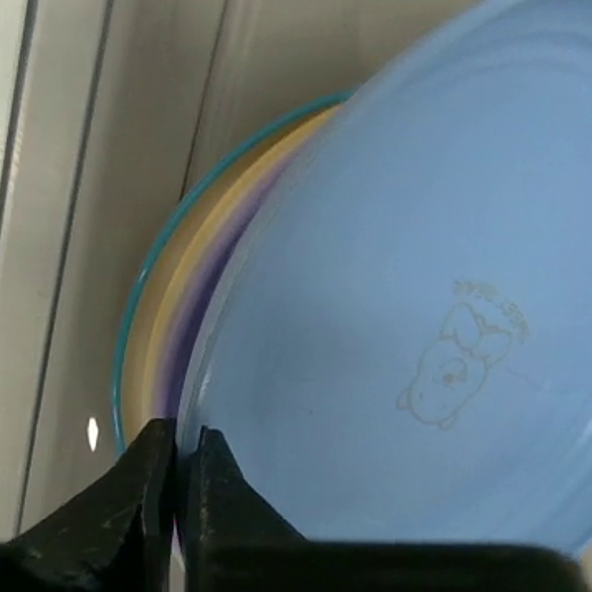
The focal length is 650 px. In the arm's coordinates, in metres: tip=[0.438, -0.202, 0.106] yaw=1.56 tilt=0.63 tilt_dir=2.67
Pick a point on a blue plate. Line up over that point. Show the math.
Blue plate: pixel (465, 331)
Spot straight below the gripper: (143, 376)
Error right in the image: about 0.089 m
Error up in the image: about 0.013 m
Image right, in the arm's axes = (cos(yaw), sin(yaw)) = (cos(1.56), sin(1.56)) = (0.011, 1.000)
Image up, in the arm's axes = (-sin(yaw), cos(yaw)) = (-1.000, 0.011)
Move = error right * image right + error up * image up = 0.089 * (0.011, 1.000) + 0.013 * (-1.000, 0.011) = (-0.012, 0.089) m
Target = tip + move = (0.438, -0.202) + (-0.012, 0.089) = (0.426, -0.113) m
Distance to move = sqrt((-0.012)^2 + 0.089^2) = 0.090 m
Lined up already (within 0.02 m)? 0.090 >= 0.02, so no
